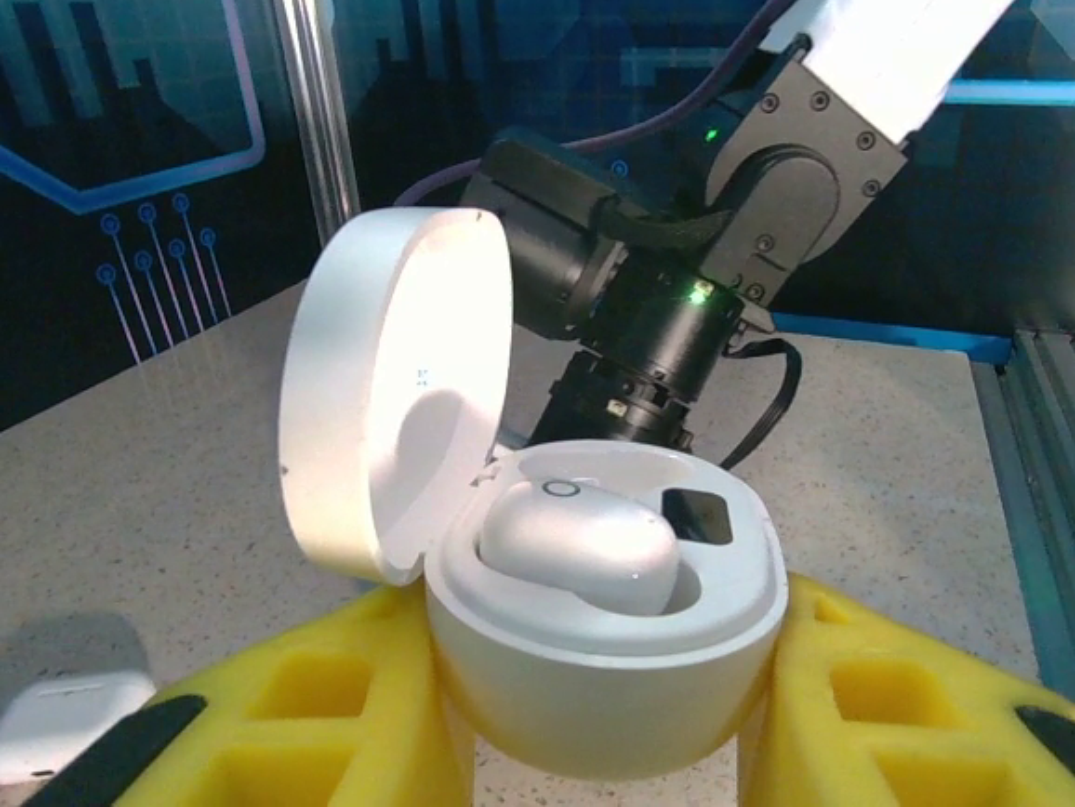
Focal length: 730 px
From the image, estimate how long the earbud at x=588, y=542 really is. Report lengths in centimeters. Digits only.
2.0
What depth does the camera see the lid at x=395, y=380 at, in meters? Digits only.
0.088
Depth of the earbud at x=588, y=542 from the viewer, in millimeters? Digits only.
70
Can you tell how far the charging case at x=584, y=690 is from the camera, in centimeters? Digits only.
6.2
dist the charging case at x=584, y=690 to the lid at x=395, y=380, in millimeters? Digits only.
43
